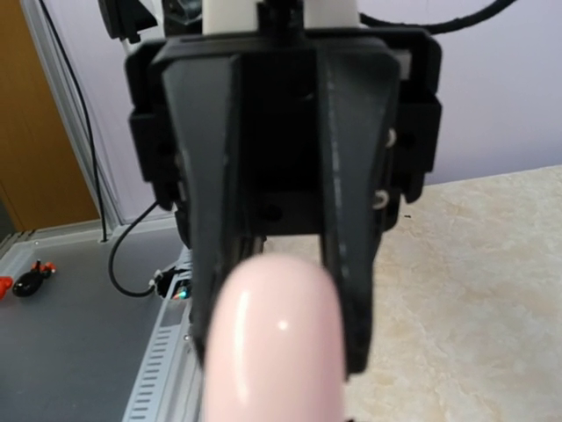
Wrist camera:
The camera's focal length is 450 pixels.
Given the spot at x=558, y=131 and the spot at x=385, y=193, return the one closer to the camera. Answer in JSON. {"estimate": "spot at x=385, y=193"}
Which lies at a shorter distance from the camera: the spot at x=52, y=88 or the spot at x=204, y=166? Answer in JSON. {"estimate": "spot at x=204, y=166"}
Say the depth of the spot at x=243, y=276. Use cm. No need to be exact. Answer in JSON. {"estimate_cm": 7}
